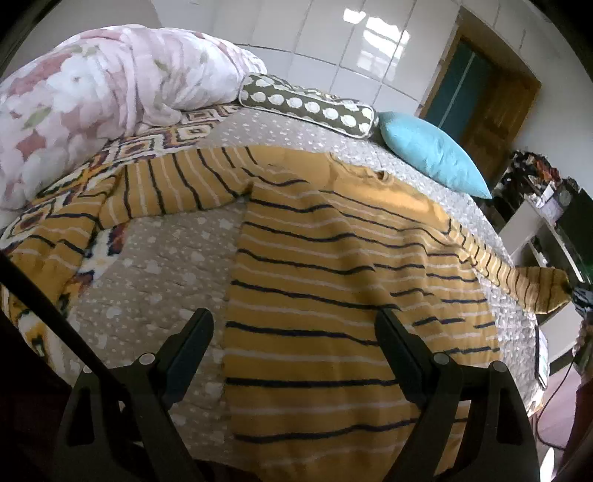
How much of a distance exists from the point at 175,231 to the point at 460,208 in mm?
655

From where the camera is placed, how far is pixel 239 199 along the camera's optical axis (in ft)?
0.899

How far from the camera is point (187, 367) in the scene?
0.241 ft

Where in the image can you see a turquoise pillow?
[434, 156]

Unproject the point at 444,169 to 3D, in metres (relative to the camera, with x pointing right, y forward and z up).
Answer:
(0.430, 0.526, 0.226)

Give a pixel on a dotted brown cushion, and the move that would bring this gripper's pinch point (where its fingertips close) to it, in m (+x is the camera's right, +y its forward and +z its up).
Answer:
(308, 104), offset (0.035, 0.395, 0.423)

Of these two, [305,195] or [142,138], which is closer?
[305,195]

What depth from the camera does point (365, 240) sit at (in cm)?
27.1

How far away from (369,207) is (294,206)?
122mm

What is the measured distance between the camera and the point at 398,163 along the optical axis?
567 mm

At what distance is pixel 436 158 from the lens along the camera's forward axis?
517 millimetres

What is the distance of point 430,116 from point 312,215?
10.747 feet

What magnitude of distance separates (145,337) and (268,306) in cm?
10.2

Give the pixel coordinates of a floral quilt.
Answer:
(93, 93)

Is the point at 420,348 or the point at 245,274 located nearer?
the point at 420,348

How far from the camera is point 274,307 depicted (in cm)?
18.0

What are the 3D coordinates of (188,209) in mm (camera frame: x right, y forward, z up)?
(-121, 235, 44)

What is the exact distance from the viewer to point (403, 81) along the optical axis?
4.990 ft

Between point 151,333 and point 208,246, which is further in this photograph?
point 208,246

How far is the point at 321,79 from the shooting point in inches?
64.50

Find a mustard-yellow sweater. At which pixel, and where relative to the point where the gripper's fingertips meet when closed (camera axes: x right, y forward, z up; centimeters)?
(334, 267), offset (4.0, 9.7, 1.6)
